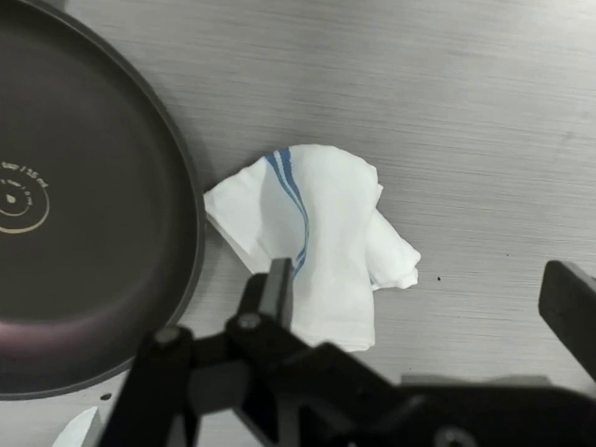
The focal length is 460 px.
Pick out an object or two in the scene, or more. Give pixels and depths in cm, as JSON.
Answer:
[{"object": "counter", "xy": [490, 125], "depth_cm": 37.4}, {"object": "pan", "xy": [87, 248], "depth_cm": 39.8}, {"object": "kitchen towel", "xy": [335, 236], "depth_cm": 35.7}]

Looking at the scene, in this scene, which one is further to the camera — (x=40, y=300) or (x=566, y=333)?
(x=40, y=300)

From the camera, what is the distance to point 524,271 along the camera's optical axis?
1.393ft

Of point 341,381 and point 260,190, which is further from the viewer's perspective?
point 260,190

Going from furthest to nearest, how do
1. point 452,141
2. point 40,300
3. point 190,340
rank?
point 40,300, point 452,141, point 190,340

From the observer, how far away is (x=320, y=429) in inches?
3.96

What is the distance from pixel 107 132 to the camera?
365mm

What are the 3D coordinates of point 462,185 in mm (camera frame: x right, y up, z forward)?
(145, 34, 392)

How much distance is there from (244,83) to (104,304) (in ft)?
0.750

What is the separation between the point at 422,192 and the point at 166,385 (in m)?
0.335

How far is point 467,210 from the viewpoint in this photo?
401 millimetres

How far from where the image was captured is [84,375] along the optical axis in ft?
1.269

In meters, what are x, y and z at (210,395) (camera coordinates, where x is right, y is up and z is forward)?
(-0.021, -0.042, 0.112)

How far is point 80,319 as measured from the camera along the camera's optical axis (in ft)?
1.364

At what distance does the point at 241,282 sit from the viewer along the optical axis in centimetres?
41.8

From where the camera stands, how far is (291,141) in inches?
14.72

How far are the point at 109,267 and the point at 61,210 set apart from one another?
0.198 ft

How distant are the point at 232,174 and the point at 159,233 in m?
0.081
